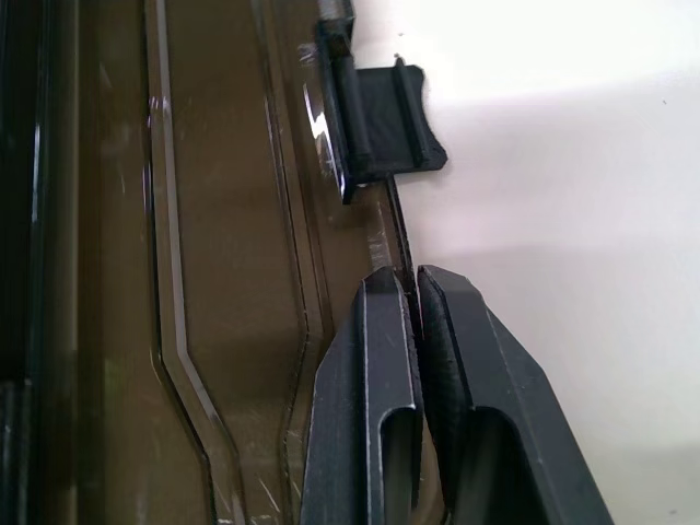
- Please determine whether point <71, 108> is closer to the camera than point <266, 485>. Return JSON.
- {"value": false}
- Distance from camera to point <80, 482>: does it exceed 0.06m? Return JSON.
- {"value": true}
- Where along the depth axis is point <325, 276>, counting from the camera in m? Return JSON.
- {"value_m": 0.105}
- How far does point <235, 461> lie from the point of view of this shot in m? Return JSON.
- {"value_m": 0.091}
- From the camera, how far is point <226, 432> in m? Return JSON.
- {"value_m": 0.093}
